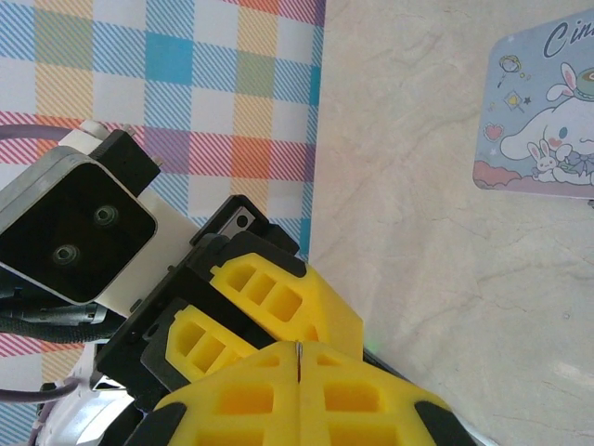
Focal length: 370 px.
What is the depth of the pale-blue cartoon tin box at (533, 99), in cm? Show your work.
Actual size: about 12.7 cm
Edges: (533, 29), (533, 192)
Size in pixels = 192 - 29 = 163 px
Depth = focal length * actual size / size in pixels = 370 * 12.7 / 163 = 28.8 cm
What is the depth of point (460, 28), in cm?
43.5
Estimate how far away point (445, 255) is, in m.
0.46
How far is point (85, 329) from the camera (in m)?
0.22
